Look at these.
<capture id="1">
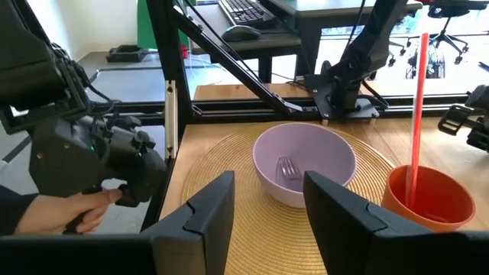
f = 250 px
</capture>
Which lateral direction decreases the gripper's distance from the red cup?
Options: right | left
right
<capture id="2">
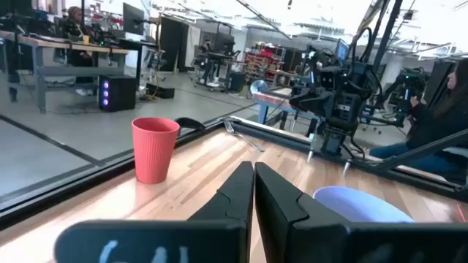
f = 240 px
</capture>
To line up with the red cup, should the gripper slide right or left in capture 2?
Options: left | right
left
